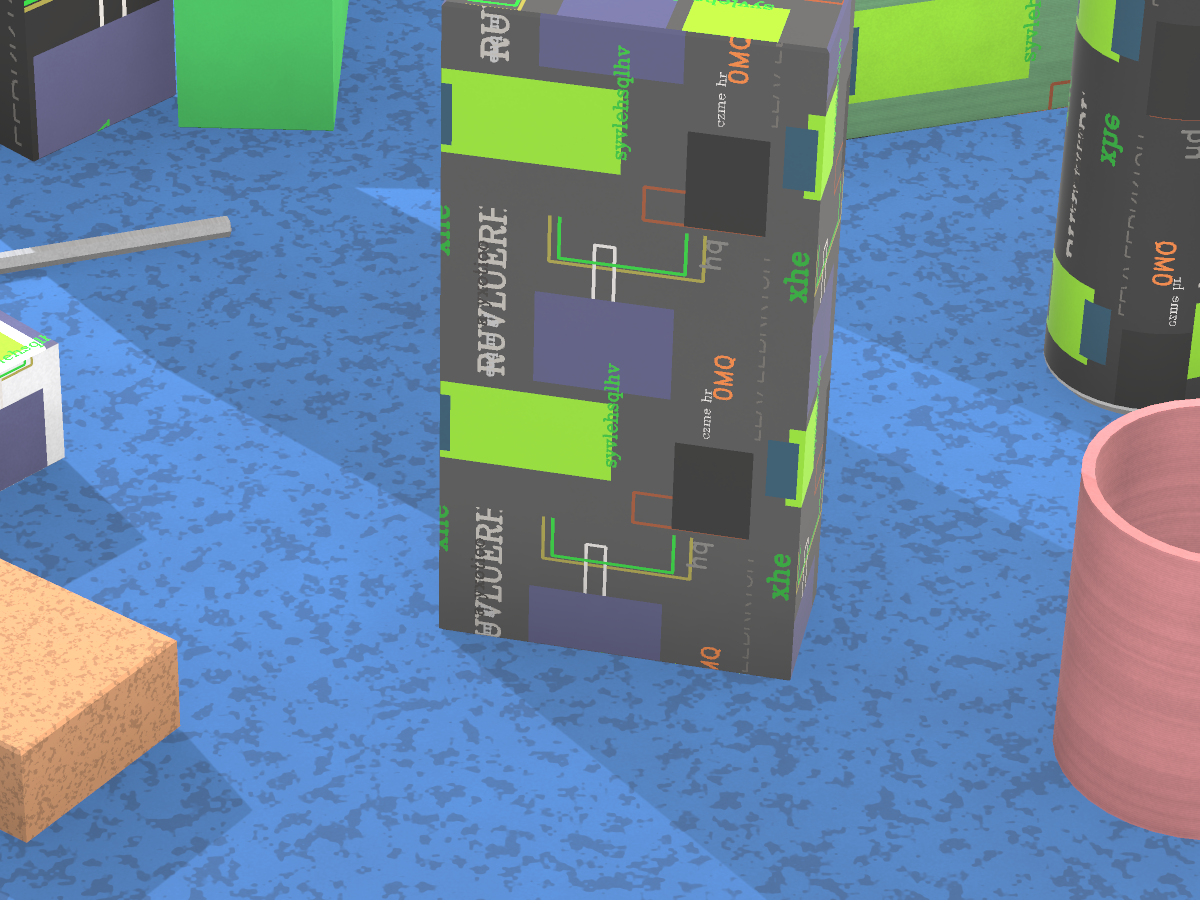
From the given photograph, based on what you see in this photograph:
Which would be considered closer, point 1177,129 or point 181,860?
point 181,860

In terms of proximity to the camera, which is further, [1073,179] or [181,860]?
[1073,179]

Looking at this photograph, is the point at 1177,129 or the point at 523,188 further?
the point at 1177,129

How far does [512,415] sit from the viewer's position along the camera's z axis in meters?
0.976

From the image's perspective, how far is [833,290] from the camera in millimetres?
976

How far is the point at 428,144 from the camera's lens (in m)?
1.211

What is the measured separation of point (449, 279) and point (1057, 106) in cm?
33.1

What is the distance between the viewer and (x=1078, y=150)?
3.510 feet

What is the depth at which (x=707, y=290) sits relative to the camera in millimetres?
945

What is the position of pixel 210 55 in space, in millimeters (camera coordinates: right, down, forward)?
(-112, -113, 1202)

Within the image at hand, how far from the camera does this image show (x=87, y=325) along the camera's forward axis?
1.125 meters

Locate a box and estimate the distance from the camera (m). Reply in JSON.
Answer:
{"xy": [639, 321], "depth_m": 0.954}

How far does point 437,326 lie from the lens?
112.9cm

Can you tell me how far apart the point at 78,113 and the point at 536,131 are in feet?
0.995

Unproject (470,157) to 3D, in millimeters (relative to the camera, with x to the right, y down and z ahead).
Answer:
(-29, -66, 940)

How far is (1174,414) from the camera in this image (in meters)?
0.966

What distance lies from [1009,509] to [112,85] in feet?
1.012

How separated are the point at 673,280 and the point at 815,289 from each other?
0.106ft
